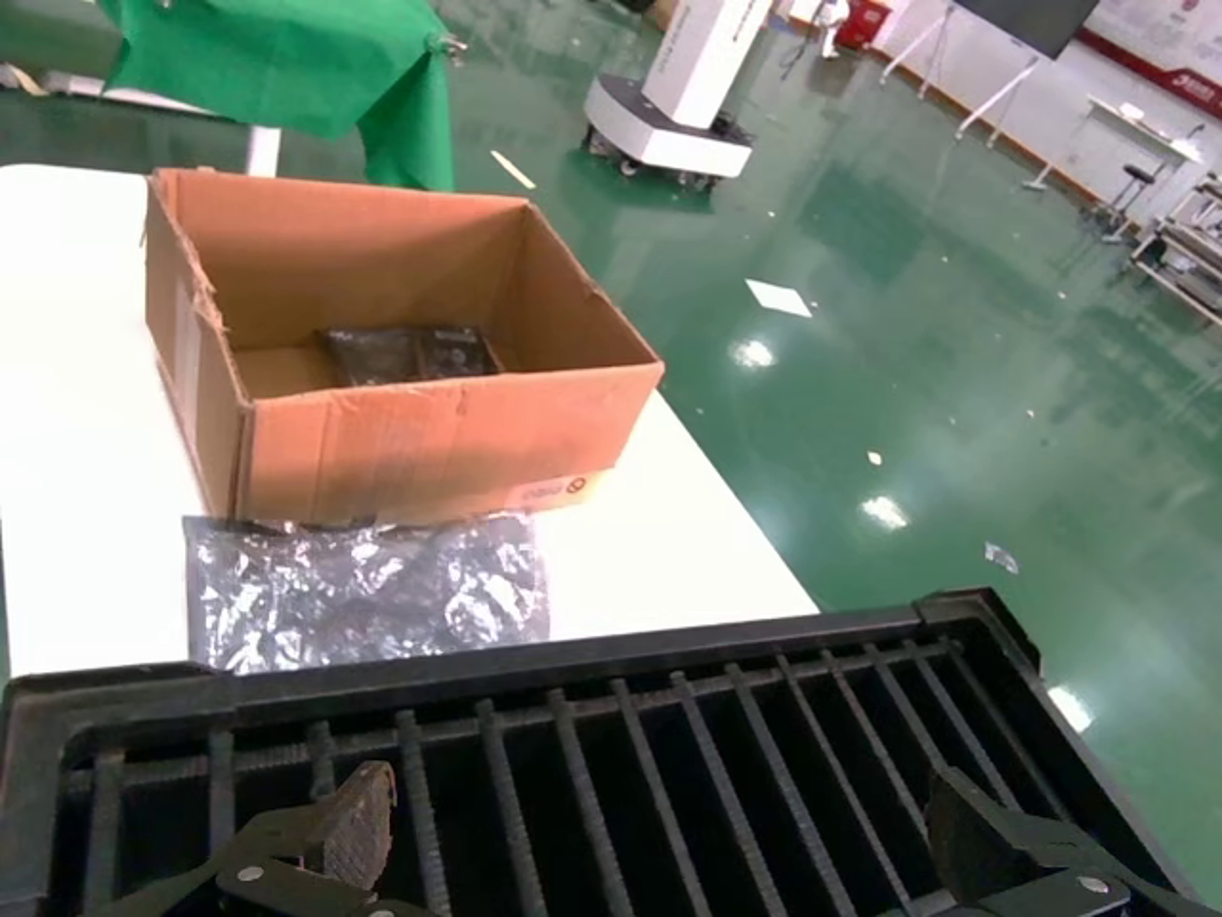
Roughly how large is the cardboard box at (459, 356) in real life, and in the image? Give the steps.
True span ~ 38.0 cm
Edges: (156, 340), (661, 368)
Span in the image = sqrt((661 - 156)**2 + (368 - 340)**2) = 506 px
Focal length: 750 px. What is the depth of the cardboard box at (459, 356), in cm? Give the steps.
Distance from the camera = focal length * true span / span in the image = 750 * 38.0 / 506 = 56.3 cm
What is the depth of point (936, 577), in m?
2.10
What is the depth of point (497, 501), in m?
0.60
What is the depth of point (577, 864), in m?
0.36
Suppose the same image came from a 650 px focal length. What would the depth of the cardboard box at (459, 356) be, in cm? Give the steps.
Distance from the camera = focal length * true span / span in the image = 650 * 38.0 / 506 = 48.8 cm
